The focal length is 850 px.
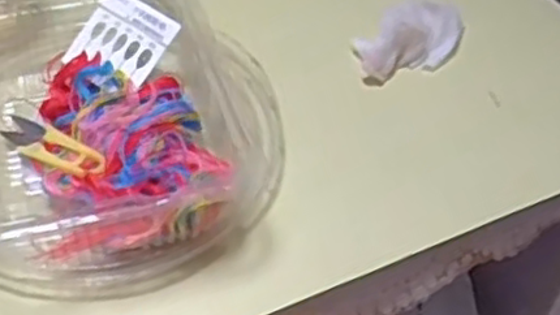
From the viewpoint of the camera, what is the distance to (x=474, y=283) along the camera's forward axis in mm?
850

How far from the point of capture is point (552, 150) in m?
0.586

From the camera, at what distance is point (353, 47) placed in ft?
2.016

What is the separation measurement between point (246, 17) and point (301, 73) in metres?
0.078

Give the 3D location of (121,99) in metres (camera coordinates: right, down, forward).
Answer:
(-0.101, -0.037, 0.538)

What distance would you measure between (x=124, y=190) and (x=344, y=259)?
0.140 meters

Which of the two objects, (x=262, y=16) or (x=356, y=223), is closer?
(x=356, y=223)

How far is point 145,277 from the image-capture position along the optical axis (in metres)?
0.483

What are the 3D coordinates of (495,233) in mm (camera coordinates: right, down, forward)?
(140, 49, 562)

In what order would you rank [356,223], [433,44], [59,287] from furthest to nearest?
1. [433,44]
2. [356,223]
3. [59,287]

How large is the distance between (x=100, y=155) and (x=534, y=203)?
285mm

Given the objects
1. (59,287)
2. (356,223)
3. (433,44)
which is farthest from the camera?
(433,44)

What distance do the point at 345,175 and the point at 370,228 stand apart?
0.129ft

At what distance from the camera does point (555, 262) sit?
2.609ft

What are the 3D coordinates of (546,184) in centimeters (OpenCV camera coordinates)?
(17.6, 1.7, 57.4)

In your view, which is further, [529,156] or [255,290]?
[529,156]

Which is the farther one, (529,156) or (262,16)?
(262,16)

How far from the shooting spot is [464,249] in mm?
550

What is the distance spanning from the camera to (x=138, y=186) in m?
0.486

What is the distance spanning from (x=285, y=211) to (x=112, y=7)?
0.188 metres

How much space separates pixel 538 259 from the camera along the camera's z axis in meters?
0.807

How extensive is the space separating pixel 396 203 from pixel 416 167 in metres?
0.034

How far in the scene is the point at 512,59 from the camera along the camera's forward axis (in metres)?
0.612
